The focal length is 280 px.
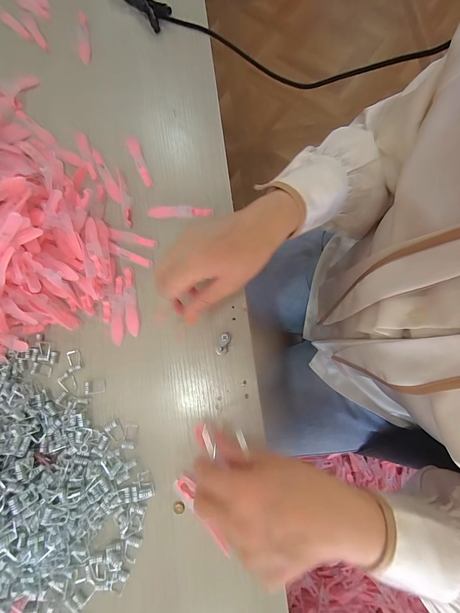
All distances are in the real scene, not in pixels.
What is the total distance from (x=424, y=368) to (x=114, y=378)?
29.7cm

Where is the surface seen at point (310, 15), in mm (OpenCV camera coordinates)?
(351, -1283, 1239)

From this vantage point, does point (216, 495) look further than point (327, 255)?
No

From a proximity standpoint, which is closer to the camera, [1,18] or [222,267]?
[222,267]

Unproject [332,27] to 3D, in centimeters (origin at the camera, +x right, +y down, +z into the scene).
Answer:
(44.1, -121.0, 122.1)

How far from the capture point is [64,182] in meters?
0.34

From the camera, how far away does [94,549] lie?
28.1cm

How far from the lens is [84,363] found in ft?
1.04

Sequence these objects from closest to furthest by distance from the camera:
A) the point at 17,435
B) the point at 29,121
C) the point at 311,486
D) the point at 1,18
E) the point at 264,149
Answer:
the point at 311,486 < the point at 17,435 < the point at 29,121 < the point at 1,18 < the point at 264,149

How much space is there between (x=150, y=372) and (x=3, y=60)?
50.7 cm

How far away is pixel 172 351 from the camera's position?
31.1 centimetres

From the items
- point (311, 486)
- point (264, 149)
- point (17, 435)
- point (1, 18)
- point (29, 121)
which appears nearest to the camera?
point (311, 486)

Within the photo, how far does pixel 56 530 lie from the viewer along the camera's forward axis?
26.8cm

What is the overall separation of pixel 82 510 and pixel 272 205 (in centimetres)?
35.1

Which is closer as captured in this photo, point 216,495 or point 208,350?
point 216,495

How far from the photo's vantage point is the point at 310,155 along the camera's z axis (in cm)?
32.1

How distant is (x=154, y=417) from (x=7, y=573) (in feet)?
0.59

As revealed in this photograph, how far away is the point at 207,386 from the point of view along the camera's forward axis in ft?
0.99

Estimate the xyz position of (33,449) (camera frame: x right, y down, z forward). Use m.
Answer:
(-0.201, 0.146, 0.286)

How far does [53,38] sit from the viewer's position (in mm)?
410

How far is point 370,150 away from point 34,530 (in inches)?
19.63

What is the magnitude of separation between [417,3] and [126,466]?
190.4 cm

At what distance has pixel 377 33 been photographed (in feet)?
3.96
